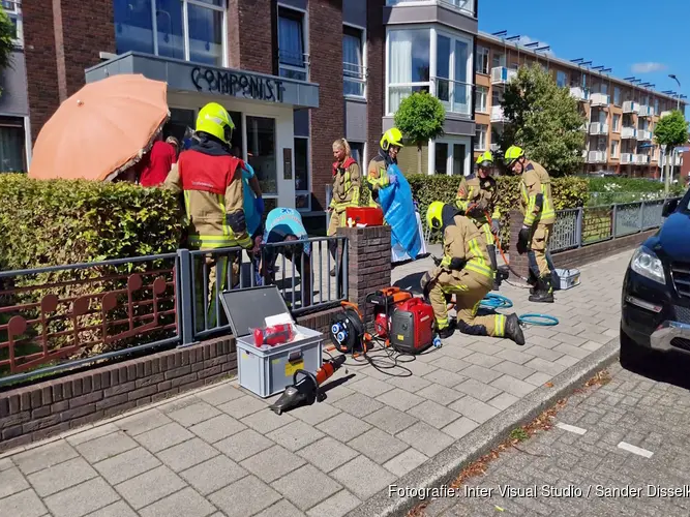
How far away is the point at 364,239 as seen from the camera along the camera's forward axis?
5.63m

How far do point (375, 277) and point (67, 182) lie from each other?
3153 mm

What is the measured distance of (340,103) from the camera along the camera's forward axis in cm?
1667

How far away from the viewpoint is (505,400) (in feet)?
13.8

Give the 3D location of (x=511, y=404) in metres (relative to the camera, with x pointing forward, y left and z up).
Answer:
(4.13, -1.32, -1.16)

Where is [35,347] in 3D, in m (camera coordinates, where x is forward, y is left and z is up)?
(4.84, 2.87, -0.83)

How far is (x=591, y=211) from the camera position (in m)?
10.8

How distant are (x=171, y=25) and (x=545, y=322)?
11028 millimetres

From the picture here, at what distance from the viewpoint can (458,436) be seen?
3.62m

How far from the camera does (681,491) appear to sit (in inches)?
124

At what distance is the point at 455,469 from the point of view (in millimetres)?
3272

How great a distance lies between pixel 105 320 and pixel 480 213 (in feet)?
18.6

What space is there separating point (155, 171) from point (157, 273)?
1.29 m

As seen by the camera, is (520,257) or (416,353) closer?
(416,353)

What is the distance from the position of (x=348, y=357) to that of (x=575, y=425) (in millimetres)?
2115

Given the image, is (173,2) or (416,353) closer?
(416,353)

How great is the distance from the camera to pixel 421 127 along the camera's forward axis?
15.2 metres

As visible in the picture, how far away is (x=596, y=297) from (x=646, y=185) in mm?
31054

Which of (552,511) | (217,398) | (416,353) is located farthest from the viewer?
(416,353)

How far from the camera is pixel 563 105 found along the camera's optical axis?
77.5 ft

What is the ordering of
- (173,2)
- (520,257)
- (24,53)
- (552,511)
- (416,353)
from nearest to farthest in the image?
(552,511) → (416,353) → (520,257) → (24,53) → (173,2)

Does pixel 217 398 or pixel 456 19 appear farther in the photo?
pixel 456 19

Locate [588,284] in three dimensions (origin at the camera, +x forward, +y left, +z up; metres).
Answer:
(8.74, -4.10, -0.44)
